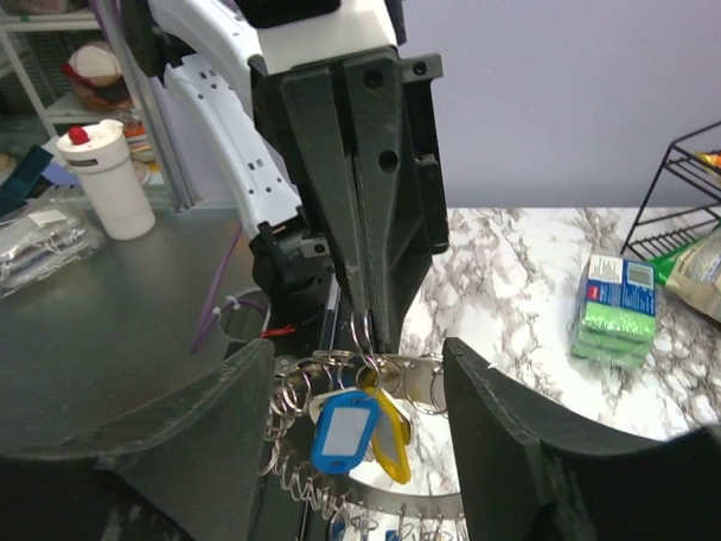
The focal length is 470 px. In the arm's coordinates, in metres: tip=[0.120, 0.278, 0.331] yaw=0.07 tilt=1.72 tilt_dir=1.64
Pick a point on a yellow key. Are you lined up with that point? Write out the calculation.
Yellow key: pixel (389, 447)
Where the gripper would land if lowered straight down: (361, 429)
Gap right in the image ≈ 0.011 m
Gap up in the image ≈ 0.003 m
Image right, in the arm's axes = (cos(yaw), sin(yaw)) = (cos(0.07), sin(0.07)) = (0.998, 0.070)
Image up, in the arm's axes = (-sin(yaw), cos(yaw)) = (-0.070, 0.998)
Move = gap right × image right + gap up × image up = 0.011 × (0.998, 0.070) + 0.003 × (-0.070, 0.998) = (0.011, 0.004) m
Goal = tip + move = (0.120, 0.278) + (0.011, 0.004) = (0.131, 0.282) m
Length of the move = √(0.011² + 0.004²) = 0.012 m
Lined up (within 0.02 m)? 0.012 < 0.02, so yes
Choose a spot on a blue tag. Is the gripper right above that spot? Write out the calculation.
Blue tag: pixel (346, 421)
Where the gripper would land if lowered straight down: (361, 429)
Gap right in the image ≈ -0.006 m
Gap up in the image ≈ 0.003 m
Image right, in the arm's axes = (cos(yaw), sin(yaw)) = (cos(0.07), sin(0.07)) = (0.998, 0.070)
Image up, in the arm's axes = (-sin(yaw), cos(yaw)) = (-0.070, 0.998)
Move = gap right × image right + gap up × image up = -0.006 × (0.998, 0.070) + 0.003 × (-0.070, 0.998) = (-0.006, 0.003) m
Goal = tip + move = (0.120, 0.278) + (-0.006, 0.003) = (0.114, 0.281) m
Length of the move = √((-0.006)² + 0.003²) = 0.007 m
Lined up (within 0.02 m)? 0.007 < 0.02, so yes
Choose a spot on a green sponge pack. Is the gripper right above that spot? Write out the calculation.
Green sponge pack: pixel (616, 313)
Where the gripper would land if lowered straight down: (361, 429)
Gap right in the image ≈ 0.267 m
Gap up in the image ≈ 0.256 m
Image right, in the arm's axes = (cos(yaw), sin(yaw)) = (cos(0.07), sin(0.07)) = (0.998, 0.070)
Image up, in the arm's axes = (-sin(yaw), cos(yaw)) = (-0.070, 0.998)
Move = gap right × image right + gap up × image up = 0.267 × (0.998, 0.070) + 0.256 × (-0.070, 0.998) = (0.249, 0.274) m
Goal = tip + move = (0.120, 0.278) + (0.249, 0.274) = (0.369, 0.552) m
Length of the move = √(0.249² + 0.274²) = 0.370 m
Lined up (within 0.02 m)? 0.370 ≥ 0.02, so no
